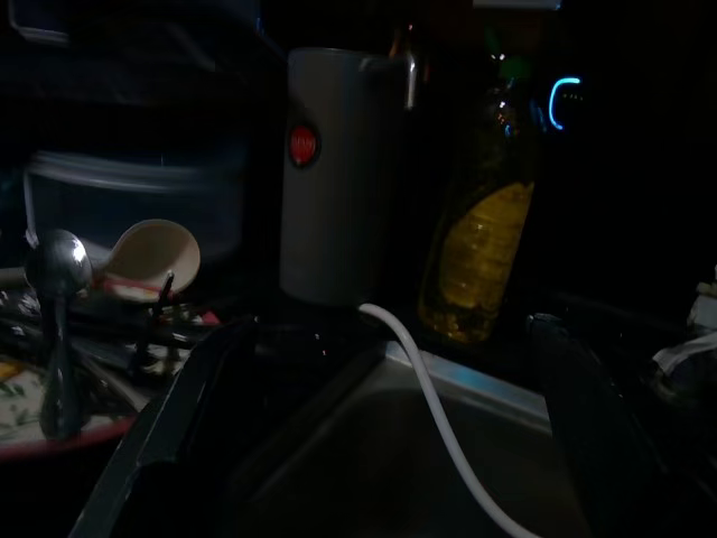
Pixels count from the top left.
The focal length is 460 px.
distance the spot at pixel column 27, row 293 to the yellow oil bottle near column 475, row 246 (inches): 14.8
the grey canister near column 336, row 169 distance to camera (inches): 16.6
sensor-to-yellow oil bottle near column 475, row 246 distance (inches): 17.6
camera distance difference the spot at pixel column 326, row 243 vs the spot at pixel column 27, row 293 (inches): 4.8
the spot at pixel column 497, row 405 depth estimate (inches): 16.0
